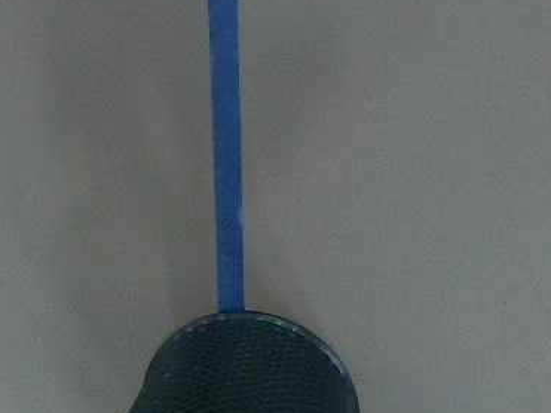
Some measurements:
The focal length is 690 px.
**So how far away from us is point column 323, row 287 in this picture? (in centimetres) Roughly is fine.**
25 cm

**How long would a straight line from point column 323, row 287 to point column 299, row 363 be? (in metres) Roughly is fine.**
0.03 m

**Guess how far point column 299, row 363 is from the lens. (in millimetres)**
231 mm

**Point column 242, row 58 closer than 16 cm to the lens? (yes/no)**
No

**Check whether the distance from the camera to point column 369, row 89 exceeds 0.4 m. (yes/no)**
No

